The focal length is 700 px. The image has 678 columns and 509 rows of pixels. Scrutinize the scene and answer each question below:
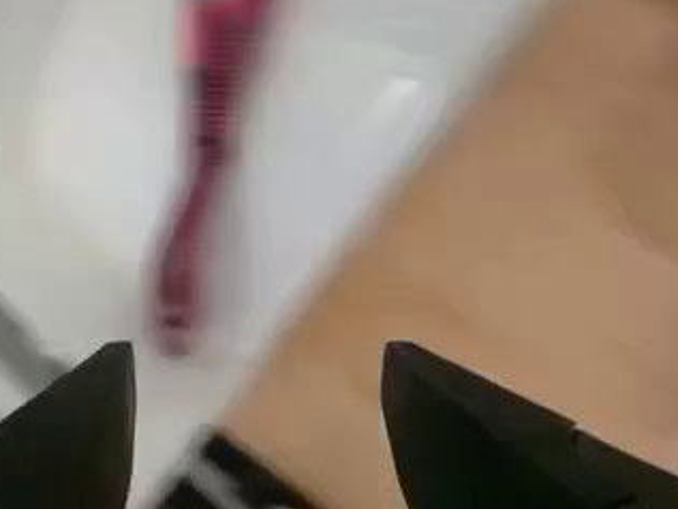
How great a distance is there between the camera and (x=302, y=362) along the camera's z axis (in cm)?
24.5

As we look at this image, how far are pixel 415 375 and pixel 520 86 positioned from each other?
0.115 metres

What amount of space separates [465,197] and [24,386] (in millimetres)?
141

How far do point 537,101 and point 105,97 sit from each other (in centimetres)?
13.8

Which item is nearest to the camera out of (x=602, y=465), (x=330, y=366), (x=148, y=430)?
(x=602, y=465)

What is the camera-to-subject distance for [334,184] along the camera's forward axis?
0.699 feet

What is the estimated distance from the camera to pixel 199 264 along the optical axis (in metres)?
0.235

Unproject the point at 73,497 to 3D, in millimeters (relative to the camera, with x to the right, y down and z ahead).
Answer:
(-26, 24, 64)

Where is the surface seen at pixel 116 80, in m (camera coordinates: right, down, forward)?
(-0.076, -0.060, 0.227)

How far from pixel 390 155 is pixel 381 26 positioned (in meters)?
0.035

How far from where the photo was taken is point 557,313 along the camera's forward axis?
0.677 ft

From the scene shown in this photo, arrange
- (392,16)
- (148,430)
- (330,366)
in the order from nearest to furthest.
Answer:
(392,16) < (148,430) < (330,366)

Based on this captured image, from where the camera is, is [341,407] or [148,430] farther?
[341,407]

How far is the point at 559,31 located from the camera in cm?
18.0

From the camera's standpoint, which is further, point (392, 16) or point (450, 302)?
point (450, 302)

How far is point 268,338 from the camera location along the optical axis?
0.243 m

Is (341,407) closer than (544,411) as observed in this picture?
No

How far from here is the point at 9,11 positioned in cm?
21.5

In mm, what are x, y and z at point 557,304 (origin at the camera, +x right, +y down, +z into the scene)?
(58, 14, 206)

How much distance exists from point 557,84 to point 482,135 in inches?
0.86

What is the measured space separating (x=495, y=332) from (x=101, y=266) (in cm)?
13.6

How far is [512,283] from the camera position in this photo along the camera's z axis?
20.8 centimetres

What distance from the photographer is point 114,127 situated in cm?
23.4
